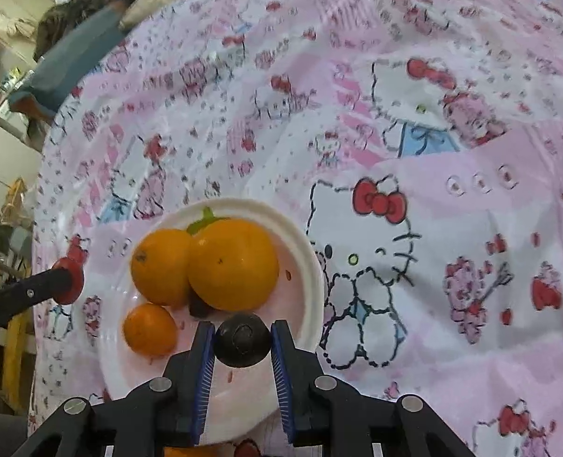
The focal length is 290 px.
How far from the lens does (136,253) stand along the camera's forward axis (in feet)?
0.67

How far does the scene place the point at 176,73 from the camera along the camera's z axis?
354 mm

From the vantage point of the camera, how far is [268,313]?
19.8 centimetres

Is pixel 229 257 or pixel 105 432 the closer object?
pixel 105 432

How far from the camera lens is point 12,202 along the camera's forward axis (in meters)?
1.31

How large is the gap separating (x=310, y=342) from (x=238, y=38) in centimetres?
40.5

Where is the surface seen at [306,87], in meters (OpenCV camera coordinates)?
(0.030, -0.150, 0.283)

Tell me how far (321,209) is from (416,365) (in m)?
0.13

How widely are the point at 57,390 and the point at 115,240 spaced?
0.19 metres

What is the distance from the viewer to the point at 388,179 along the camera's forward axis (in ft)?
0.66

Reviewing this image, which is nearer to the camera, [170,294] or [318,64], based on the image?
[170,294]

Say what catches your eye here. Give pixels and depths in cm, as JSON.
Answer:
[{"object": "plate", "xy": [301, 246], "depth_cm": 19.6}, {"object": "big oranges", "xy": [233, 264], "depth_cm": 17.6}, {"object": "dark round fruit", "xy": [243, 339], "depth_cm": 10.8}]

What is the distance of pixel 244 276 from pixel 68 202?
1.090 feet

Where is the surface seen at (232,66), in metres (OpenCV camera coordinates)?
(-0.060, -0.227, 0.354)

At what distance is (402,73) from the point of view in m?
0.24

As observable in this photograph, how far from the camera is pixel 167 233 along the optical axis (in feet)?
0.70

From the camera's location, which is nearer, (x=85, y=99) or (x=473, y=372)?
(x=473, y=372)

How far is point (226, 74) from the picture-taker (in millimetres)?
350
